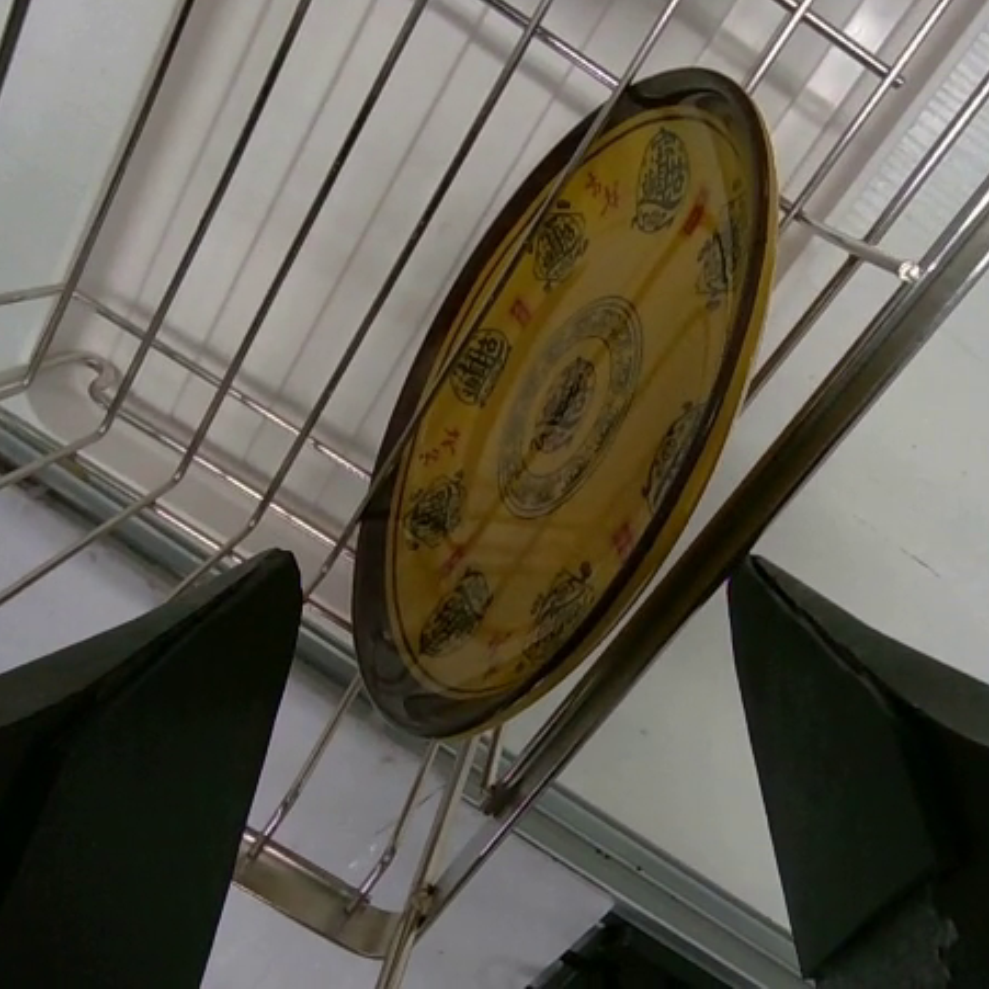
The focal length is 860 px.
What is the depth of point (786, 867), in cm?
11.3
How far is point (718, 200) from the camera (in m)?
0.168
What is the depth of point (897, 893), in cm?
7.8
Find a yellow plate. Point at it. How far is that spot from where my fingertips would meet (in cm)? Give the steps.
Where the fingertips would meet: pixel (512, 571), depth ≈ 14.9 cm
Yellow plate: pixel (540, 494), depth ≈ 19.6 cm
Ahead = object depth − fingertip depth = 19.6 − 14.9 = 4.7 cm
Right of the fingertips ≈ 0.4 cm
Down from the fingertips ≈ -1.2 cm
Distance = √(ahead² + right² + down²) = √(4.7² + 0.4² + (-1.2)²) = 4.9 cm
